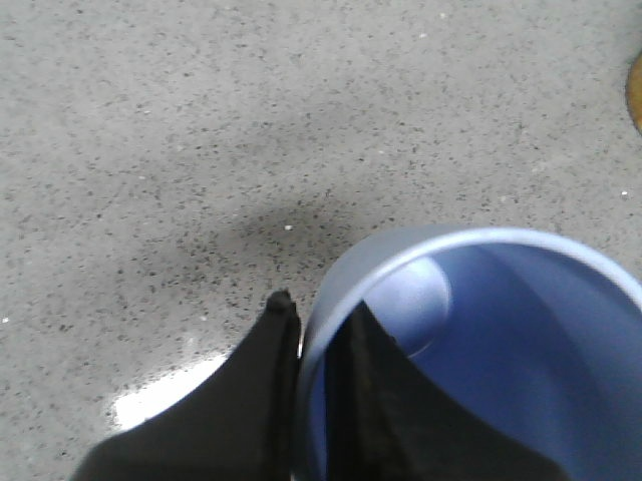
1. What is the distance between the camera and the spot at pixel (329, 255)? Give it in centimetres. Roughly is fine.
29 centimetres
2. Distance of the spot at pixel (59, 245) from the lens? Give it in centimetres. Roughly is fine.
27 centimetres
3. Camera distance of the spot at pixel (60, 108)? Give it in centimetres. Roughly is fine.
28 centimetres
4. Please report the distance between the lens and the spot at pixel (595, 19). Give it in centimetres. Roughly is fine.
32 centimetres
5. Estimate depth: the spot at pixel (457, 290). Give it in centimetres. Roughly is fine.
19 centimetres
6. Estimate how far from the lens the spot at pixel (287, 393) is. Give it in centimetres. Roughly is fine.
9 centimetres
